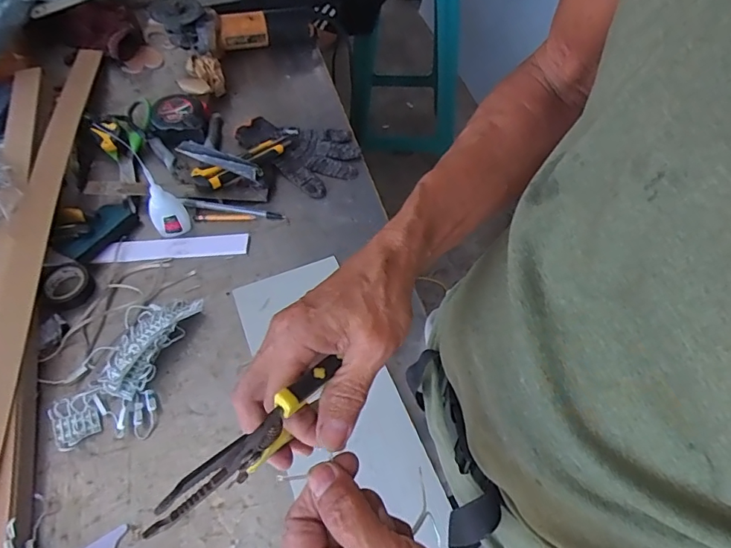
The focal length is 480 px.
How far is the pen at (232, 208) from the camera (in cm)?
67.9
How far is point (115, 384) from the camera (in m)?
0.518
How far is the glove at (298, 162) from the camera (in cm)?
75.0
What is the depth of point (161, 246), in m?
0.642
